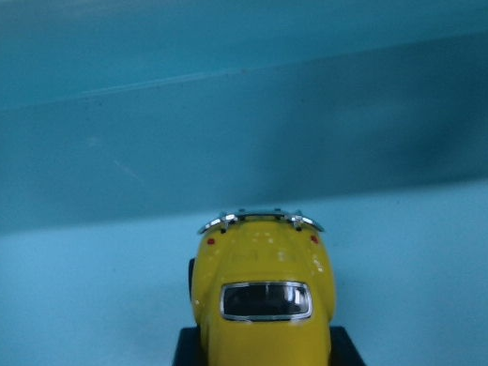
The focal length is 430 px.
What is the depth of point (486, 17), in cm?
16.0
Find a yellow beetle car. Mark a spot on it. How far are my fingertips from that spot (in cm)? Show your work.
Where the fingertips would meet: at (263, 355), depth ~ 16.0 cm
Yellow beetle car: at (260, 275), depth ~ 13.4 cm
Forward = object depth - fingertip depth = 13.4 - 16.0 = -2.6 cm
Right of the fingertips ~ -0.3 cm
Down from the fingertips ~ -3.4 cm
Total distance = sqrt(forward**2 + right**2 + down**2) = sqrt((-2.6)**2 + (-0.3)**2 + (-3.4)**2) = 4.3 cm
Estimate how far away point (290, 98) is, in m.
0.189
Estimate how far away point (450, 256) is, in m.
0.185
